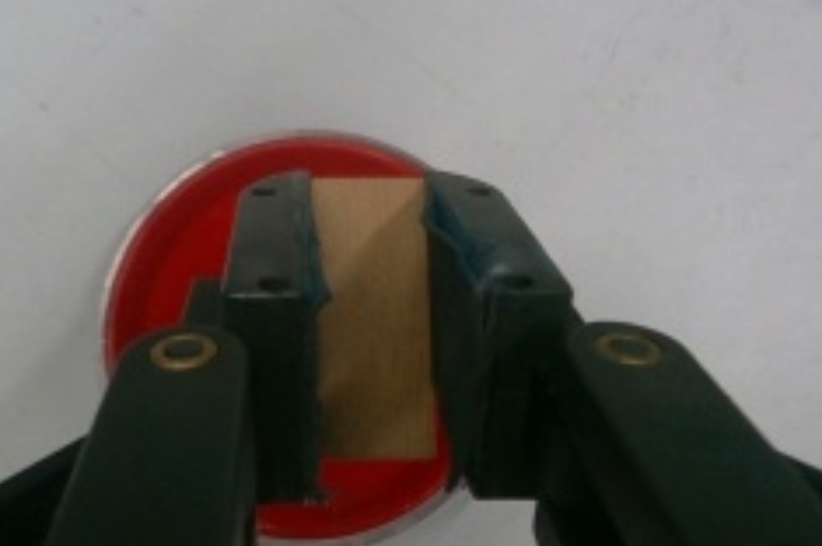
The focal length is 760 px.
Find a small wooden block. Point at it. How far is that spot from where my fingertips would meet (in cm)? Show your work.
Where the fingertips would meet: pixel (359, 254), depth ≈ 10.8 cm
Small wooden block: pixel (369, 208), depth ≈ 10.2 cm
Forward = object depth - fingertip depth = 10.2 - 10.8 = -0.6 cm
Right of the fingertips ≈ 0.1 cm
Down from the fingertips ≈ -0.6 cm
Distance = sqrt(forward^2 + right^2 + down^2) = sqrt((-0.6)^2 + 0.1^2 + (-0.6)^2) = 0.9 cm
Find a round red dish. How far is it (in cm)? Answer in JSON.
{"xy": [379, 491], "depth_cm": 13.9}
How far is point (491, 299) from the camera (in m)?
0.079
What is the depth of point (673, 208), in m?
0.158
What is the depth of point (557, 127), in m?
0.162
